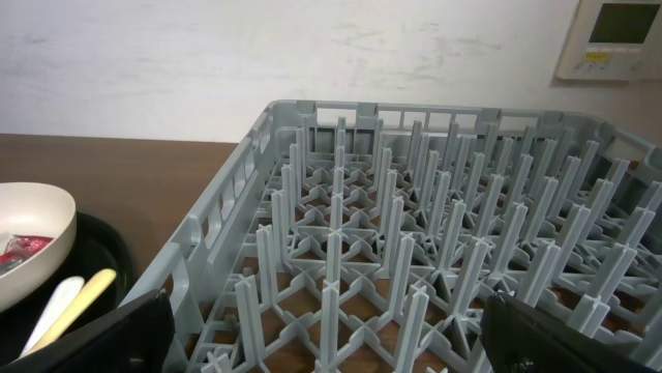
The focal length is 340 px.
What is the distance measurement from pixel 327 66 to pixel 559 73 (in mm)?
377

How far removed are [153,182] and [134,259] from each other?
161 mm

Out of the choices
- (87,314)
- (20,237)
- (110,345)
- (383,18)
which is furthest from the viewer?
(383,18)

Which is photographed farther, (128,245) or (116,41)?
(116,41)

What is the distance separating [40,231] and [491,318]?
0.433 metres

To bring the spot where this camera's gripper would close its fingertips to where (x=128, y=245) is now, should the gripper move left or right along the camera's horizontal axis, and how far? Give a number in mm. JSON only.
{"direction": "left", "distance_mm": 196}

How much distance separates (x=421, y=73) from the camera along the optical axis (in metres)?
0.555

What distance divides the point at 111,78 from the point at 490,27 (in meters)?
0.639

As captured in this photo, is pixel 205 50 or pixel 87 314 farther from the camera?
pixel 205 50

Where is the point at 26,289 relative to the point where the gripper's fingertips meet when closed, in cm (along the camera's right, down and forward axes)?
(-24.7, 5.1, 17.8)

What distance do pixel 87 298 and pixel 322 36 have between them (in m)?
0.459

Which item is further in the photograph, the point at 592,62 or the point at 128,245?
the point at 592,62

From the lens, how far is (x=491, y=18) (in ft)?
1.663

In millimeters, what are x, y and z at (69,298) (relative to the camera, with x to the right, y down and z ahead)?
(-216, 95, 278)

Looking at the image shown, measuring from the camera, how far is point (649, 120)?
587 millimetres

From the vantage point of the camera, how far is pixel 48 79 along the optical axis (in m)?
0.592

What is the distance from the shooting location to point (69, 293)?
11.13 inches

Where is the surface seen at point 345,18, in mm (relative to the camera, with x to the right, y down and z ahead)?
(28, -257, 516)

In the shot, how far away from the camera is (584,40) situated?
516 millimetres

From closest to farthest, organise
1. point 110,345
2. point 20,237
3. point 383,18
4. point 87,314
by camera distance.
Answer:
point 110,345, point 87,314, point 20,237, point 383,18

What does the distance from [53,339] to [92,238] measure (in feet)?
0.396

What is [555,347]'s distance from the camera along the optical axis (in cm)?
6.7

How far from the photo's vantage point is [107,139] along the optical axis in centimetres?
56.7

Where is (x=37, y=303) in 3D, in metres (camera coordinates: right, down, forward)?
(-0.245, 0.099, 0.281)

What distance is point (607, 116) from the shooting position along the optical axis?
0.585 metres

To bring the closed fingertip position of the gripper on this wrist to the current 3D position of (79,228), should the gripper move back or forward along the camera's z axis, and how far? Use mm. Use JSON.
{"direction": "forward", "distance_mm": 258}

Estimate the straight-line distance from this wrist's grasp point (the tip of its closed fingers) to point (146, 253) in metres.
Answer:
0.306
